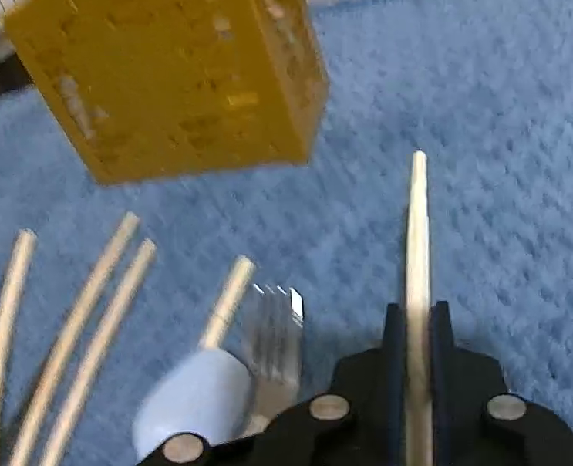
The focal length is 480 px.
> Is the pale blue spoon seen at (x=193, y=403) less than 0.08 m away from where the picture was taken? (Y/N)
N
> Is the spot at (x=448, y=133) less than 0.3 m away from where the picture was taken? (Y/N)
Y
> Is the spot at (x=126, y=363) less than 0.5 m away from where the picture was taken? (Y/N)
Y
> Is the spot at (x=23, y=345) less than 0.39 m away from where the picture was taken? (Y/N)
Y
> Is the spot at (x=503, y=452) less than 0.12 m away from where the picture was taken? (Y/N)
Y
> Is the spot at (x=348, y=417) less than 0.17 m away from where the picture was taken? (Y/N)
Y
